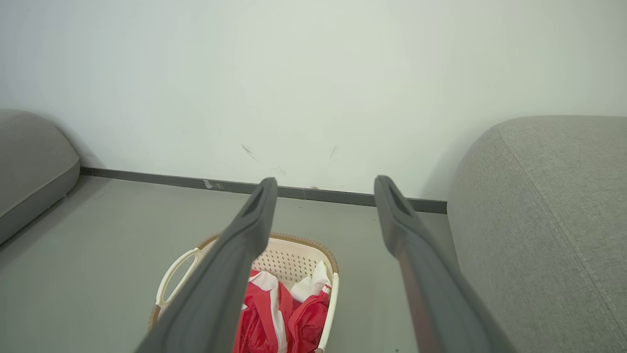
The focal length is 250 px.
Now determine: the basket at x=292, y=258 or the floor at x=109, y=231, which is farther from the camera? floor
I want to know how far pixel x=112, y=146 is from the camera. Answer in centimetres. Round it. 88
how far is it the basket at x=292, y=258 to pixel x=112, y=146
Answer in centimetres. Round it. 85
